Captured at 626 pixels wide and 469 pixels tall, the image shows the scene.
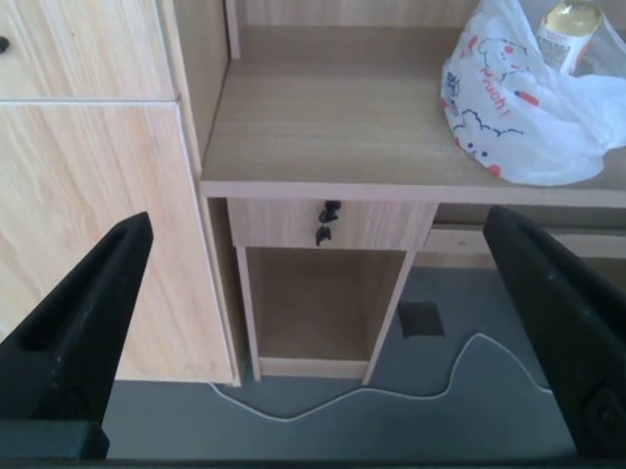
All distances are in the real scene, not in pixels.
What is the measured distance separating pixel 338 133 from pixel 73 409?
0.588 m

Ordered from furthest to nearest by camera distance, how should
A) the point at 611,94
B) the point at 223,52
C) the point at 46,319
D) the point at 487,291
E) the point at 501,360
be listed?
the point at 487,291 → the point at 501,360 → the point at 223,52 → the point at 611,94 → the point at 46,319

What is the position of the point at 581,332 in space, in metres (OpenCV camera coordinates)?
(0.054, 0.020, 0.091)

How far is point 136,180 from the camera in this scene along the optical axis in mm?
544

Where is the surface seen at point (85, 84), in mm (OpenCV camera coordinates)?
(-245, -162, 445)

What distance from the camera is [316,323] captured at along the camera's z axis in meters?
1.078

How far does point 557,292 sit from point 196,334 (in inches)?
31.89

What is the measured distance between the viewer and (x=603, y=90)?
51.3 centimetres

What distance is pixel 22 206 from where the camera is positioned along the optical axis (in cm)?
57.0

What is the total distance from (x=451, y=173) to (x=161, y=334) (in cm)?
61.1

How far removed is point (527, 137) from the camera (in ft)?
1.804

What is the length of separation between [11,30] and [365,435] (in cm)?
101.4

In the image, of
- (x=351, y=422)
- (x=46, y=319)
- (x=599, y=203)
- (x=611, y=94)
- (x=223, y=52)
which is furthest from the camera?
(x=351, y=422)

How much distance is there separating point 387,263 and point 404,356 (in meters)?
0.423

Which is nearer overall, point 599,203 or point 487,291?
point 599,203

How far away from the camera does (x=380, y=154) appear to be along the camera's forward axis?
0.606 metres

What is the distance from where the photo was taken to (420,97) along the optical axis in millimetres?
705

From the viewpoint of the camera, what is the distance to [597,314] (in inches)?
3.71

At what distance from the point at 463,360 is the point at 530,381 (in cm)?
16.5

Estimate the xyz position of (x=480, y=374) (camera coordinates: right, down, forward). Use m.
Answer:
(0.429, 0.363, 1.143)

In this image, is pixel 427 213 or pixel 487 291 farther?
pixel 487 291

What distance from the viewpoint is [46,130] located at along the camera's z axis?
19.06 inches

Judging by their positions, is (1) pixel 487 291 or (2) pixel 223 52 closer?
(2) pixel 223 52
